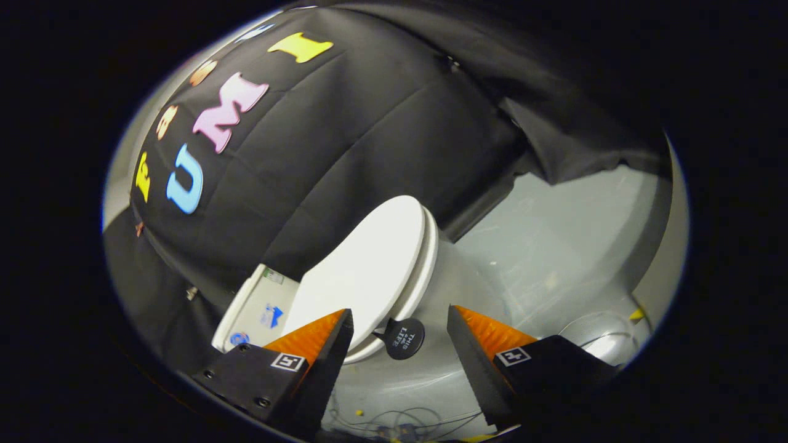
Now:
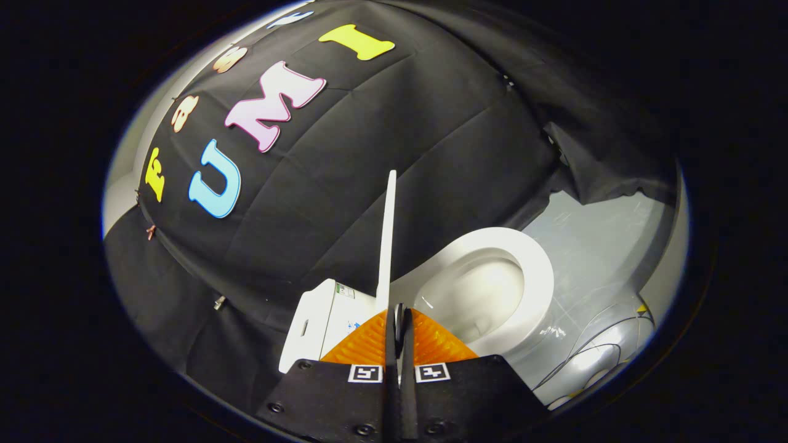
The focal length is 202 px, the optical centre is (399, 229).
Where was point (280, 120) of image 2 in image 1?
[231, 124]
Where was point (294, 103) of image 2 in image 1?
[242, 108]
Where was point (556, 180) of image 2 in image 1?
[522, 162]
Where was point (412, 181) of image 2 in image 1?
[347, 168]
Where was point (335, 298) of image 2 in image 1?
[260, 282]
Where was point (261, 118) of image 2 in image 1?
[218, 123]
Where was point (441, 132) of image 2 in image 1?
[371, 118]
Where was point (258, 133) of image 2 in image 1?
[215, 136]
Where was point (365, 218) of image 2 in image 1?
[303, 207]
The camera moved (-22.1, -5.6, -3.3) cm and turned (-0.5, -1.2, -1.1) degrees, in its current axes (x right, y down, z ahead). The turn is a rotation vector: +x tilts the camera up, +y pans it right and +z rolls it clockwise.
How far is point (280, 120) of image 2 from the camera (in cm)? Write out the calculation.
In image 1: (231, 124)
Lens distortion: too large to triangulate
Depth: about 51.1 cm
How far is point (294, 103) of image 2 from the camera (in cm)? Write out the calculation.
In image 1: (242, 108)
Lens distortion: too large to triangulate
Depth: about 49.0 cm
